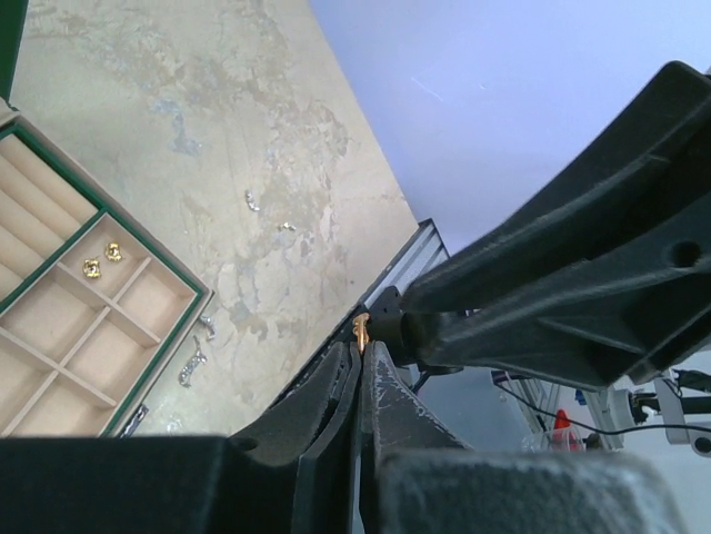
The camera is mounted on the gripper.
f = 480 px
**Question:** Let me know the depth of the spot at pixel 407,427.
**Answer:** Measured from the camera, the spot at pixel 407,427 is 8.0cm away.

**Question:** The spot at pixel 12,30 vs the spot at pixel 383,111, which is nearer the lens?
**Answer:** Comparing the spot at pixel 12,30 with the spot at pixel 383,111, the nearer to the camera is the spot at pixel 12,30.

**Question:** Camera-to-spot at pixel 377,149 range?
**Answer:** From the viewpoint of this photo, the spot at pixel 377,149 is 75.1cm away.

**Question:** Which is at less depth: the spot at pixel 671,112 or the spot at pixel 57,224?
**Answer:** Out of the spot at pixel 671,112 and the spot at pixel 57,224, closest to the camera is the spot at pixel 671,112.

**Question:** how far away is the spot at pixel 671,112 from the spot at pixel 12,30
**Answer:** The distance of the spot at pixel 12,30 from the spot at pixel 671,112 is about 31.0cm.

